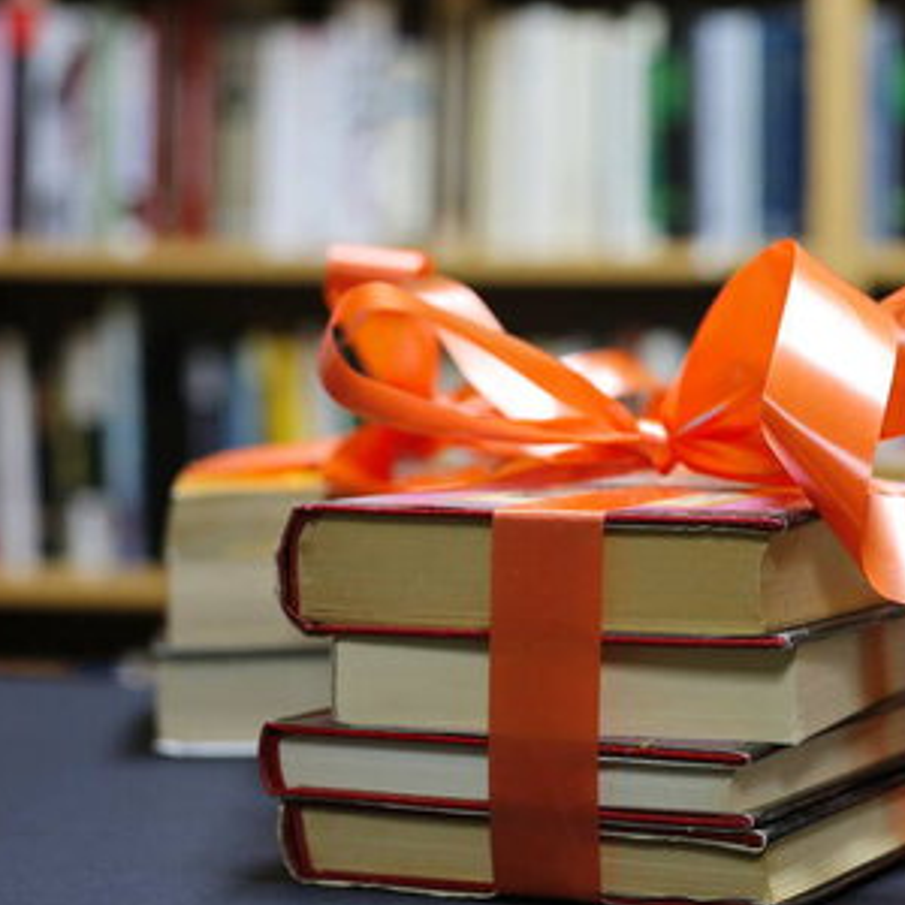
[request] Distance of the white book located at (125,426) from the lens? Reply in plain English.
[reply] The distance from the camera to the white book located at (125,426) comes out to 7.3 ft.
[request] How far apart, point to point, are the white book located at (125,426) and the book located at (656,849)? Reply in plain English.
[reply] The real-world distance between the white book located at (125,426) and the book located at (656,849) is approximately 4.8 ft.
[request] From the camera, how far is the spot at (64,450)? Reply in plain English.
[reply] Along the camera's viewing axis, the spot at (64,450) is 7.3 ft out.
